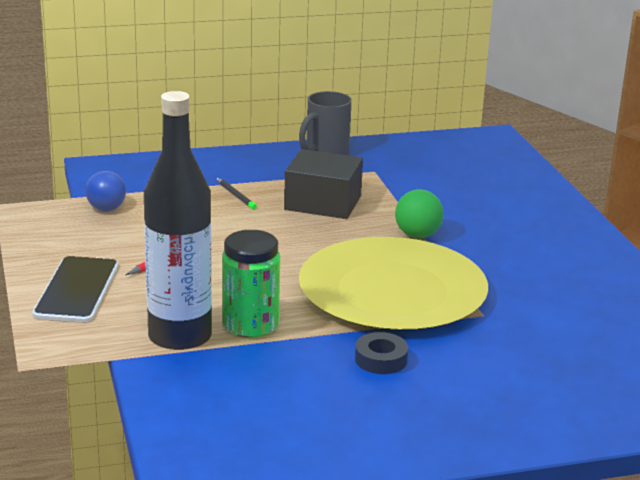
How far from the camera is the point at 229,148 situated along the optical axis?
2.068 meters

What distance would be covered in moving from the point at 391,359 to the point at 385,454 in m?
0.156

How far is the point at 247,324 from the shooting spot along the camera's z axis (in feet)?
5.082

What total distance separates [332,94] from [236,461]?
83.7 centimetres

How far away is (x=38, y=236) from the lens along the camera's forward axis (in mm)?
1779

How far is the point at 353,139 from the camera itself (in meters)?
2.116

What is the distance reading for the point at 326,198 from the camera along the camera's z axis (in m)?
1.849

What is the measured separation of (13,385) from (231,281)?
1688 millimetres

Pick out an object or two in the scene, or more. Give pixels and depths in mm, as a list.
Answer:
- box (323,183): 1840 mm

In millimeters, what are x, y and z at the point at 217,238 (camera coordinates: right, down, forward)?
(-140, -2, 1791)

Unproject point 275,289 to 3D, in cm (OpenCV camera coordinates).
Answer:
(-5.2, 5.8, 154.7)

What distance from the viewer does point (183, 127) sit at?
1436mm

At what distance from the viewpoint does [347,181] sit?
1.828 metres

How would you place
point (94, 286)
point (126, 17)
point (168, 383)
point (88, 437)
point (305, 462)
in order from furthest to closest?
1. point (88, 437)
2. point (126, 17)
3. point (94, 286)
4. point (168, 383)
5. point (305, 462)

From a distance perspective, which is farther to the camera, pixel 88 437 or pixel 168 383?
pixel 88 437

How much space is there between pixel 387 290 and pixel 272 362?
22.0 centimetres

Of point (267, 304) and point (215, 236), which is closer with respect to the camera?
point (267, 304)

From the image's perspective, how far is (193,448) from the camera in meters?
1.367
